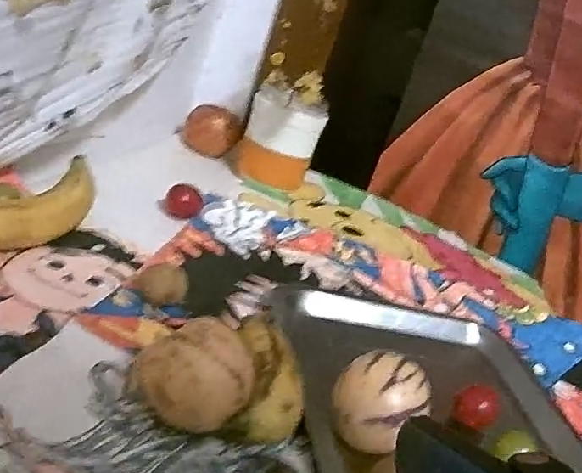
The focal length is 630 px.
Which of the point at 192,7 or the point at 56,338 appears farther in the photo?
the point at 192,7

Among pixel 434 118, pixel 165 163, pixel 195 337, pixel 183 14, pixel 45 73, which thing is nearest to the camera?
pixel 195 337

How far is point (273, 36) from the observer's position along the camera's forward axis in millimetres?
751

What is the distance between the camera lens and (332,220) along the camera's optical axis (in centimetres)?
68.3

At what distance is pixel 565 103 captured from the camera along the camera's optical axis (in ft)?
2.939

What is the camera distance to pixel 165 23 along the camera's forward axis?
0.546 m

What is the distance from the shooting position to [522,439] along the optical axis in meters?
0.345

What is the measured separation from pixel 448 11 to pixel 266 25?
32.1cm

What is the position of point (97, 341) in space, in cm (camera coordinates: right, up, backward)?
(-9.9, -5.5, -31.3)

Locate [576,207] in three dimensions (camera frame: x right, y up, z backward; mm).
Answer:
(457, 49, -931)

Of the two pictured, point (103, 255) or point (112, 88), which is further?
point (112, 88)

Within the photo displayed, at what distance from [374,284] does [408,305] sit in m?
0.041

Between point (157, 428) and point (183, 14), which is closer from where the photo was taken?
point (157, 428)

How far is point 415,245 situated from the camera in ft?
2.265

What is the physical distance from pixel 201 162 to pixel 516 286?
15.41 inches

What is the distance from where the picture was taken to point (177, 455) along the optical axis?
0.861 feet

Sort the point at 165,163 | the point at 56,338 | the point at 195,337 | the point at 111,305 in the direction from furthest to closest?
1. the point at 165,163
2. the point at 111,305
3. the point at 56,338
4. the point at 195,337

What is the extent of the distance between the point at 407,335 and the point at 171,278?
0.192m

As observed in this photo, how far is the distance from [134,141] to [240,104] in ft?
0.591

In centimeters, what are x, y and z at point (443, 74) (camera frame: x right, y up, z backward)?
(23.9, 24.8, -93.0)

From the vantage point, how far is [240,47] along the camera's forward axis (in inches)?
30.24

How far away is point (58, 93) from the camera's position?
443 millimetres

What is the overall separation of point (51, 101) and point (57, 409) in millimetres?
266
